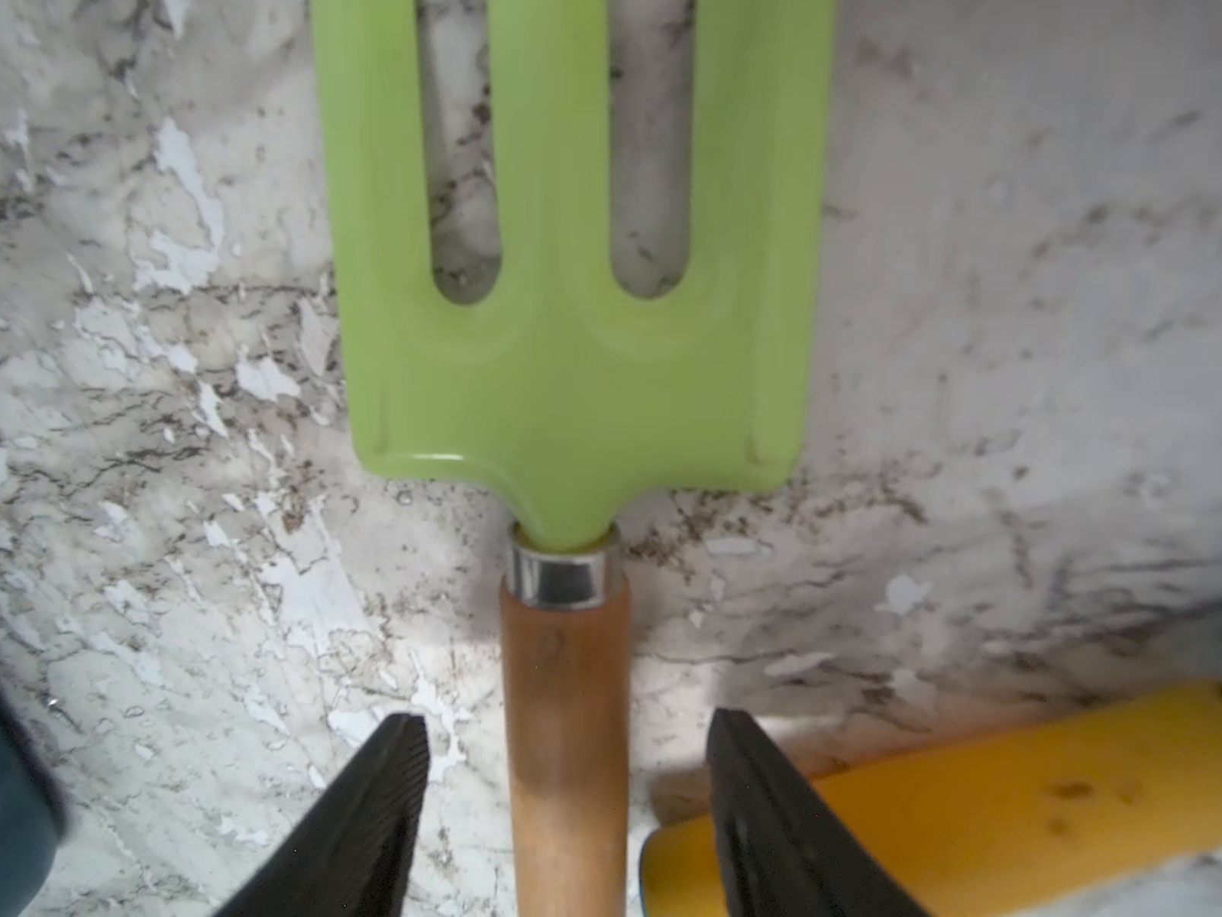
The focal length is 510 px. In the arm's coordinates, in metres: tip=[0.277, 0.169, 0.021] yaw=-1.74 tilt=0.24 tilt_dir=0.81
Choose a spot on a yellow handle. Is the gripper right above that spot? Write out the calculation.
Yellow handle: at (1009, 819)
Going straight down, the gripper lands at: (589, 692)
Offset right in the image ≈ 0.067 m
Offset up in the image ≈ 0.004 m
Image right, in the arm's axes = (cos(yaw), sin(yaw)) = (cos(-1.74), sin(-1.74)) = (-0.168, -0.986)
Image up, in the arm's axes = (-sin(yaw), cos(yaw)) = (0.986, -0.168)
Move = offset right × image right + offset up × image up = 0.067 × (-0.168, -0.986) + 0.004 × (0.986, -0.168) = (-0.007, -0.067) m
Goal = tip + move = (0.277, 0.169) + (-0.007, -0.067) = (0.270, 0.102) m
Length of the move = √((-0.007)² + (-0.067)²) = 0.067 m
Lined up (within 0.02 m)? 0.067 ≥ 0.02, so no
